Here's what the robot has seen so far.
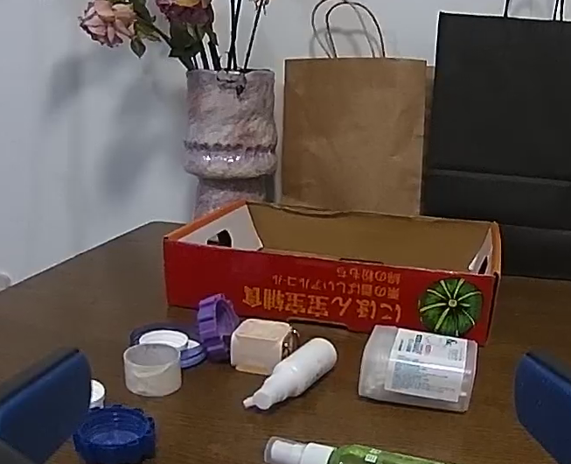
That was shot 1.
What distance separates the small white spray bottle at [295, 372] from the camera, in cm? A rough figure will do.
48 cm
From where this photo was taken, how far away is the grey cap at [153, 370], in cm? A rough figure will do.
48 cm
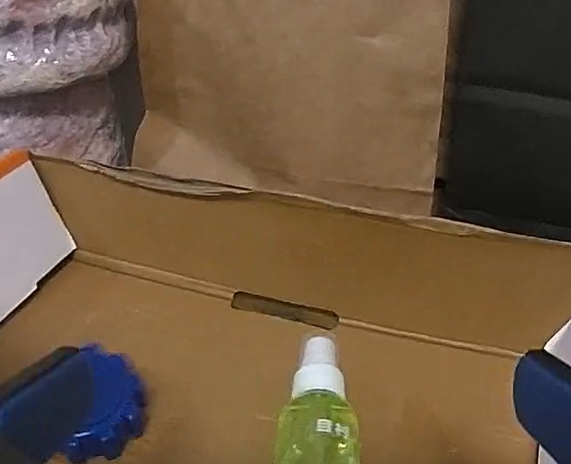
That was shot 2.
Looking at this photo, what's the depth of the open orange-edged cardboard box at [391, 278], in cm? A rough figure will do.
32 cm
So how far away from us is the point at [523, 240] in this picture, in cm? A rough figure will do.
28 cm
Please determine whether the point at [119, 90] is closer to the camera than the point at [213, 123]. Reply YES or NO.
NO
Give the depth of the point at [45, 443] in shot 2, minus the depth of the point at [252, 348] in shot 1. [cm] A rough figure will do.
-42 cm
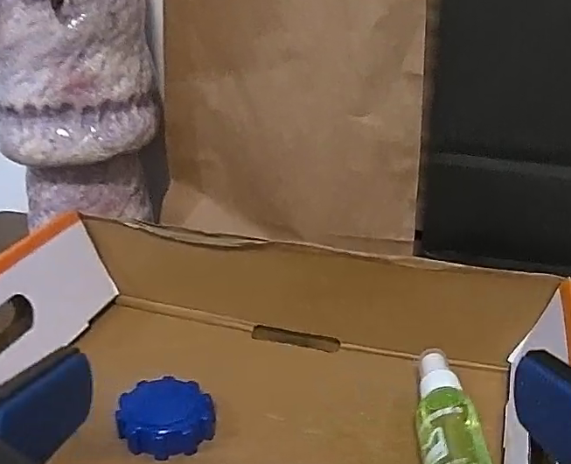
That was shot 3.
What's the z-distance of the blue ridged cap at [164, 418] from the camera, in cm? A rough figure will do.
33 cm
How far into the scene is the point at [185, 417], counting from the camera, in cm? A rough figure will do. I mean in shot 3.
33 cm
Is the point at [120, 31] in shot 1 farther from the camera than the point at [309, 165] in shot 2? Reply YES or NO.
YES
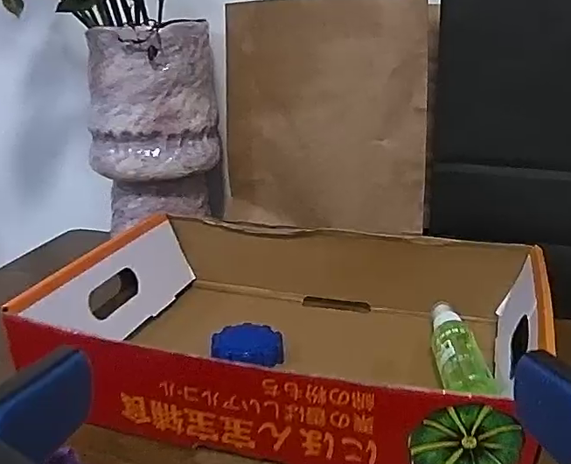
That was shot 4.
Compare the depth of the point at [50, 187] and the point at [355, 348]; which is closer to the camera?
the point at [355, 348]
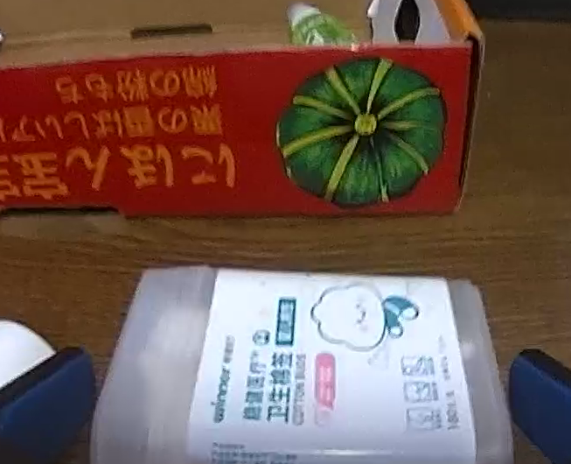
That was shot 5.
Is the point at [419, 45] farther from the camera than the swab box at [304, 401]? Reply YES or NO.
YES
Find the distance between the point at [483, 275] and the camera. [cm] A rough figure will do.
22 cm
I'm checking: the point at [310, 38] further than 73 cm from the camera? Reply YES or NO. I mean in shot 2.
NO
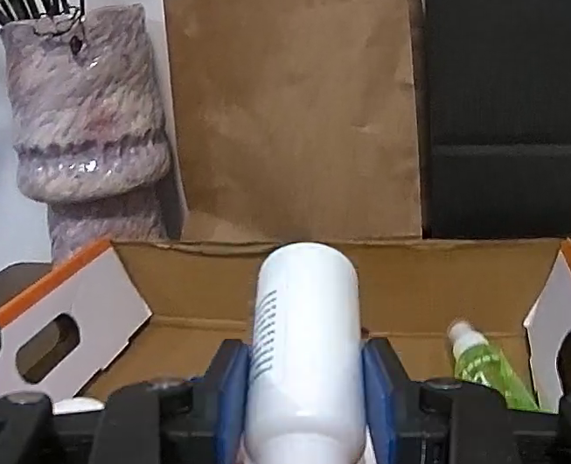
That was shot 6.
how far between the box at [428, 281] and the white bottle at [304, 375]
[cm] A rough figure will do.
31 cm
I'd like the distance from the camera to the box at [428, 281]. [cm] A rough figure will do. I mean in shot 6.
43 cm
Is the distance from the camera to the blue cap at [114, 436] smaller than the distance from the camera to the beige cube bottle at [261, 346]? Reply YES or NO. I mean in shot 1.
YES
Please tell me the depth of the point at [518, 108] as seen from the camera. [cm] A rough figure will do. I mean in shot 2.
29 cm
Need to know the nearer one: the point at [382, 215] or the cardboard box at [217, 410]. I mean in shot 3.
the cardboard box at [217, 410]
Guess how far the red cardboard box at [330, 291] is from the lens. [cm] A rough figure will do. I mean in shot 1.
61 cm
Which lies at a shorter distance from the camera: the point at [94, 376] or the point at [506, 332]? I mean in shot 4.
the point at [94, 376]
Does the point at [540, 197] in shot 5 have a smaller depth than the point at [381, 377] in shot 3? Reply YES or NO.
YES
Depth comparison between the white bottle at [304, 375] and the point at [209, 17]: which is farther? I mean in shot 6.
the point at [209, 17]
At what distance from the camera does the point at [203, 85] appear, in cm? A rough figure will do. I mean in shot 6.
52 cm
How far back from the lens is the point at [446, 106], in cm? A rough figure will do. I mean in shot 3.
37 cm
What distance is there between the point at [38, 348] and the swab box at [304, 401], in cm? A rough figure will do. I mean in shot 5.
8 cm
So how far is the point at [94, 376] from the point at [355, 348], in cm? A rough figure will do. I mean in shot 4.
21 cm
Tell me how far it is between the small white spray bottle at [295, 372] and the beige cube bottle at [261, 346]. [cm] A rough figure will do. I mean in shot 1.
5 cm
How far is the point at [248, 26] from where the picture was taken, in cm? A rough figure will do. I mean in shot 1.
96 cm
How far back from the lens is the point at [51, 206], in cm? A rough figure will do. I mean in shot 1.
115 cm
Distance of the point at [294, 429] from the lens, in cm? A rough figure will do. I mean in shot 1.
44 cm
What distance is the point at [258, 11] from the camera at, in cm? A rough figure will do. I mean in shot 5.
43 cm
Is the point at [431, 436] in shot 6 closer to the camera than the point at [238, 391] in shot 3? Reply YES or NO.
YES
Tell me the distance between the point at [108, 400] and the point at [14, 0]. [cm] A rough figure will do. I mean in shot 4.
40 cm
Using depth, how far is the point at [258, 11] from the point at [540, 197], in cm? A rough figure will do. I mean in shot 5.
25 cm
